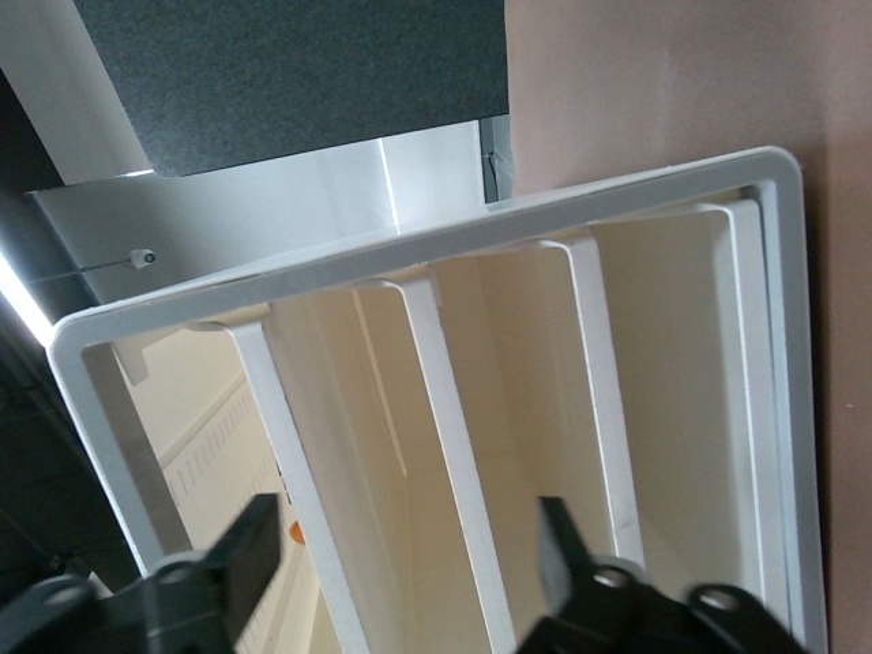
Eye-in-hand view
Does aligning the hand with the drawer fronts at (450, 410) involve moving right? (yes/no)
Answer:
yes
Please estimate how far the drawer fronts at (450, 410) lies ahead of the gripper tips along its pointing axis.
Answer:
approximately 5.6 centimeters
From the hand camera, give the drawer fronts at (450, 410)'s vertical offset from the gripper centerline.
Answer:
up: 2.5 centimeters
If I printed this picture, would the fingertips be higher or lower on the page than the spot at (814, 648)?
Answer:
higher
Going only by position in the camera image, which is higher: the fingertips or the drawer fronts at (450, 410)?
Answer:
the drawer fronts at (450, 410)
